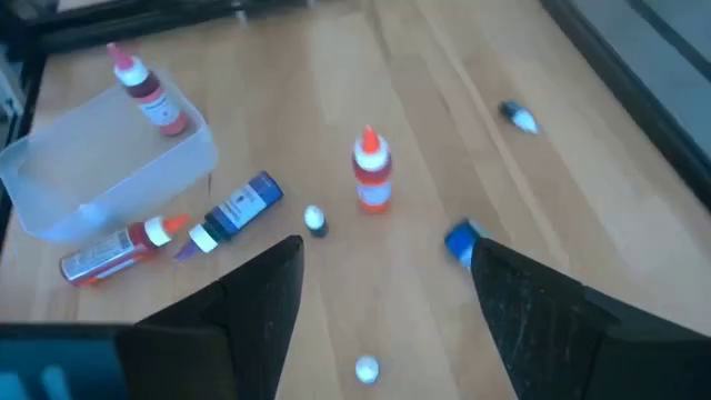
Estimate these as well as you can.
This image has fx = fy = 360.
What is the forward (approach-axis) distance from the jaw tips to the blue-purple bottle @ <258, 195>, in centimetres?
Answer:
24.2 centimetres.
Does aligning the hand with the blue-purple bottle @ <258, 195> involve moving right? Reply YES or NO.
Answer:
NO.
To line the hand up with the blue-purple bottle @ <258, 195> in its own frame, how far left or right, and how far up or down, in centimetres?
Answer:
10.6 centimetres left, 6.5 centimetres down.
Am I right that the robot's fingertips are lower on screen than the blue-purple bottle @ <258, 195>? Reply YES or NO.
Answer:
YES.
